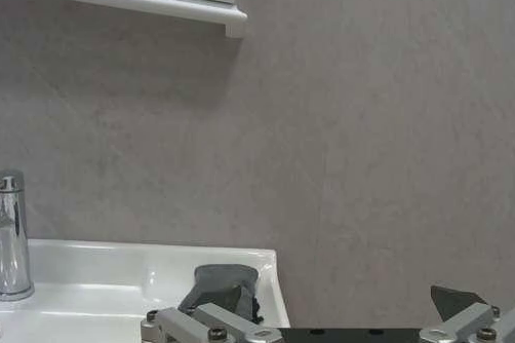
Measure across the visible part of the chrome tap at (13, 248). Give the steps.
Real span ≈ 19.2 cm
Opposite edges: (13, 170), (13, 300)
Apparent span = 300 - 170 = 130 px
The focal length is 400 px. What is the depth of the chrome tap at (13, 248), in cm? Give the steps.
Distance = focal length × real span / apparent span = 400 × 19.2 / 130 = 59.1 cm
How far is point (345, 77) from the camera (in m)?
0.697
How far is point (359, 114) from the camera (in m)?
0.715
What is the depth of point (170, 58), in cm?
63.3
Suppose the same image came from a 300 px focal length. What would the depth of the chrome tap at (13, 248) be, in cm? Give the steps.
Distance = focal length × real span / apparent span = 300 × 19.2 / 130 = 44.3 cm
